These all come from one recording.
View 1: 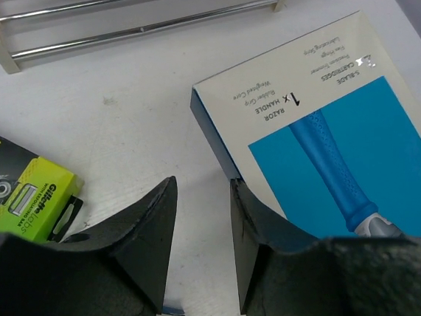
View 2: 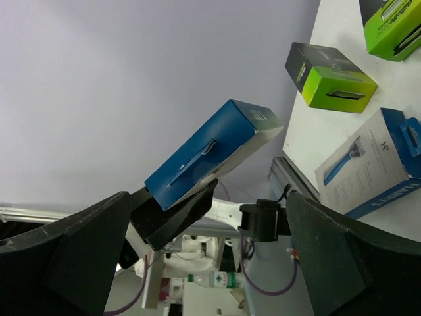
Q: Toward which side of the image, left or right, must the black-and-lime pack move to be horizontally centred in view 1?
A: right
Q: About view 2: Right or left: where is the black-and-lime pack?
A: right
